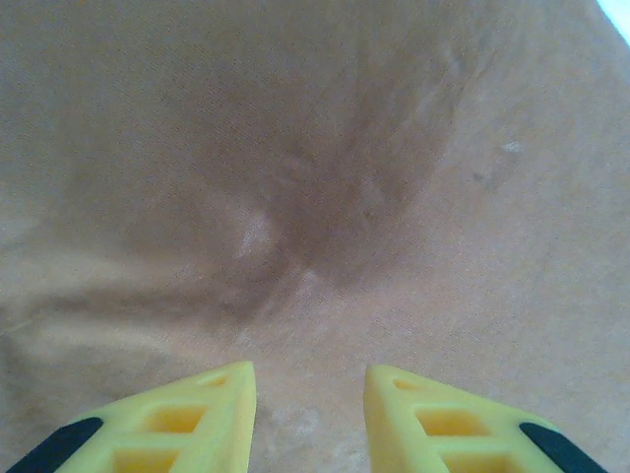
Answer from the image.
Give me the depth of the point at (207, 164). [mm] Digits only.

132

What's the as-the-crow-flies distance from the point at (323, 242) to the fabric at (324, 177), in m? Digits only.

0.024

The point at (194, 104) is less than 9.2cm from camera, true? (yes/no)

no

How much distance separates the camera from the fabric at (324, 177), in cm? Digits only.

14.2

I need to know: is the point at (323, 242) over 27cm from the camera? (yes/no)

no

